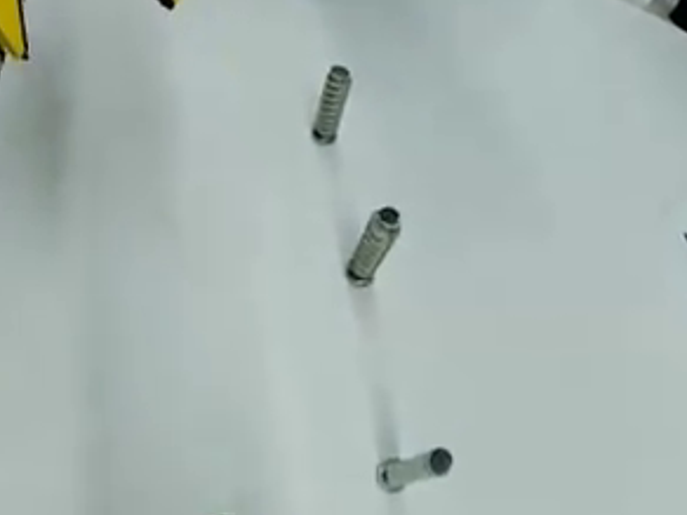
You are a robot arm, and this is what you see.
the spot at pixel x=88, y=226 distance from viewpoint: 10.1 in.
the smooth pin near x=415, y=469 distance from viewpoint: 7.6 in.
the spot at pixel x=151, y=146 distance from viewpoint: 11.6 in.
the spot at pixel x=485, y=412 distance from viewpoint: 10.1 in.
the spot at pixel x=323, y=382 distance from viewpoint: 9.6 in.
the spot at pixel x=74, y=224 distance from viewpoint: 10.0 in.
